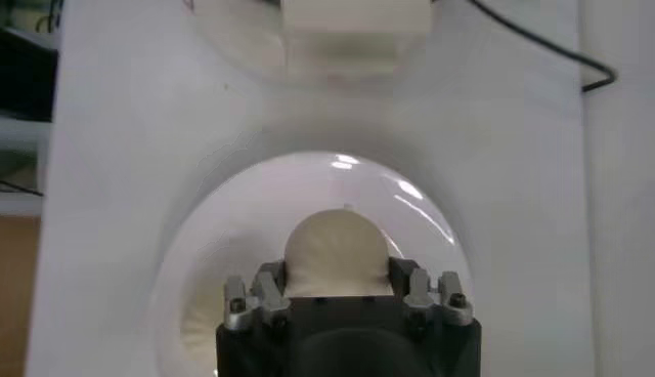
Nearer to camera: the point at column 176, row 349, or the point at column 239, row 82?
the point at column 176, row 349
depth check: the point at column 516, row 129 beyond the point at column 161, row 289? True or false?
true
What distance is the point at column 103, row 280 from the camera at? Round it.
0.32 m
